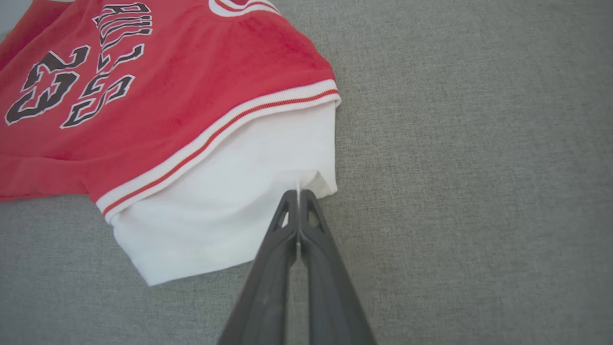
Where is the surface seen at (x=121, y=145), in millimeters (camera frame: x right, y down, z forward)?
(-122, -17, 154)

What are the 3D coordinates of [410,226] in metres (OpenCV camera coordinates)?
(0.054, 0.029, 0.120)

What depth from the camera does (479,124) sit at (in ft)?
0.426

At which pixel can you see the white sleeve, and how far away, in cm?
[230,216], 12.7 cm

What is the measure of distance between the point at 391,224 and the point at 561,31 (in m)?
0.179

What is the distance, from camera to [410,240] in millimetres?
118

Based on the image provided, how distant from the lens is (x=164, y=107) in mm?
156

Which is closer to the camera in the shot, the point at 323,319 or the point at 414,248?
the point at 323,319

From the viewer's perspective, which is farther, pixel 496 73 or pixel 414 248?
pixel 496 73

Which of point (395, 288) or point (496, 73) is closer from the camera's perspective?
point (395, 288)

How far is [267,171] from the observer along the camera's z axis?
13.3 centimetres

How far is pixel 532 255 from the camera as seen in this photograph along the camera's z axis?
109mm

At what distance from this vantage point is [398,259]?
11.7 centimetres

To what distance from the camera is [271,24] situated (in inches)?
5.96

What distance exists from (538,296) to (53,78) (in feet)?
1.235

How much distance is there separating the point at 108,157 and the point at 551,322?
0.837ft

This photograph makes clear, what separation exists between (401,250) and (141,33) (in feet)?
0.820

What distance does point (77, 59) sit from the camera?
20.8 cm
